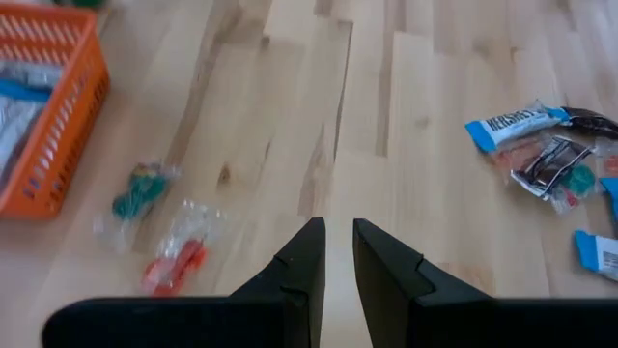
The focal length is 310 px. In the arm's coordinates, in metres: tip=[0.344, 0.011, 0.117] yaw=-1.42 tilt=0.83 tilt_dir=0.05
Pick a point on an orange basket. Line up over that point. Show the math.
Orange basket: at (48, 34)
Where the gripper would land: (307, 283)
Gap right in the picture: about -0.199 m
Gap up in the picture: about 0.164 m
Picture right, in the arm's axes = (cos(yaw), sin(yaw)) = (cos(-1.42), sin(-1.42)) = (0.150, -0.989)
Picture up, in the arm's axes = (-sin(yaw), cos(yaw)) = (0.989, 0.150)
Move = gap right * picture right + gap up * picture up = -0.199 * (0.150, -0.989) + 0.164 * (0.989, 0.150) = (0.132, 0.221) m
Goal = tip + move = (0.344, 0.011) + (0.132, 0.221) = (0.476, 0.232) m
Distance to move = sqrt(0.132^2 + 0.221^2) = 0.257 m
Lined up already (within 0.02 m)? 0.257 >= 0.02, so no
